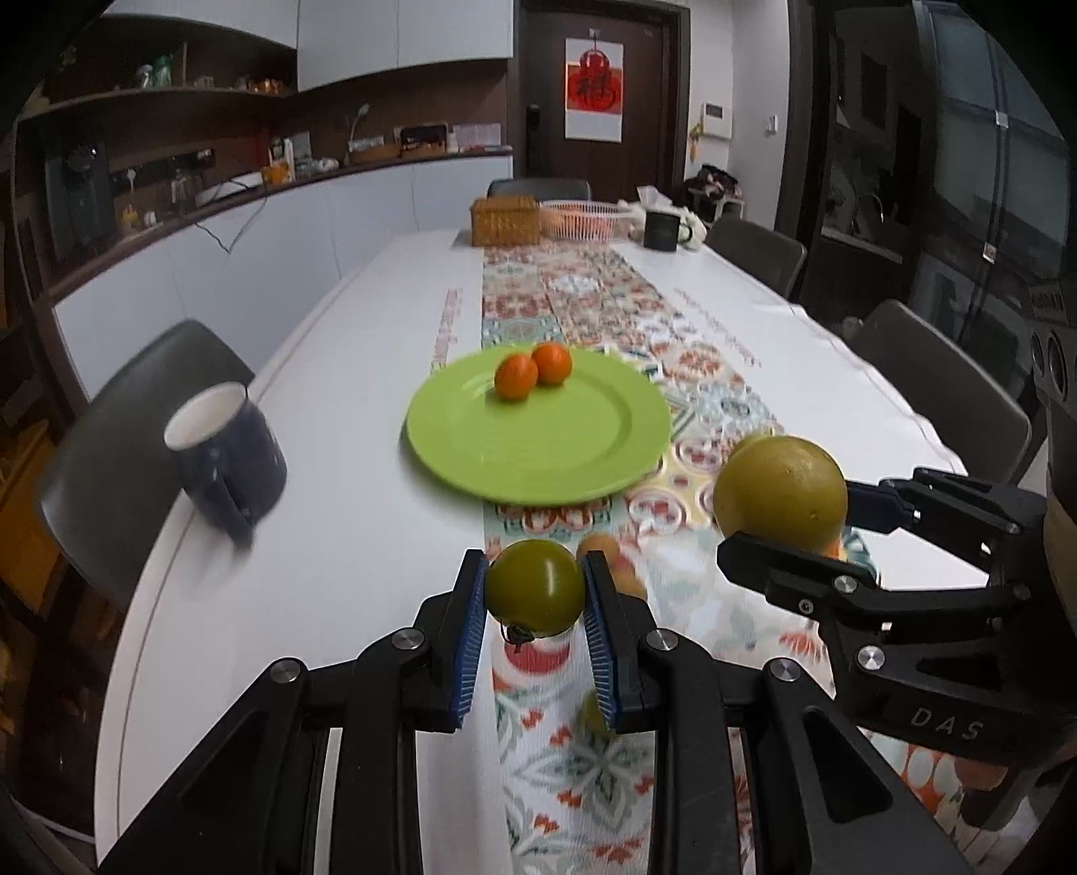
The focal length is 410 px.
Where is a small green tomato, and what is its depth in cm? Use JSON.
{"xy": [534, 585], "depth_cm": 9.9}
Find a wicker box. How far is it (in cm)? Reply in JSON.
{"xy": [505, 221], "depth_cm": 82.7}
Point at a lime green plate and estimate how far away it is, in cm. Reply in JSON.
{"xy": [538, 464], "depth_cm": 31.4}
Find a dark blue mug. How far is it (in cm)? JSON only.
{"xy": [225, 458], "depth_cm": 22.8}
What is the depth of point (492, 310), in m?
0.557
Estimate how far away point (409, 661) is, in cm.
7.1
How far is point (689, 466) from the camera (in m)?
0.320
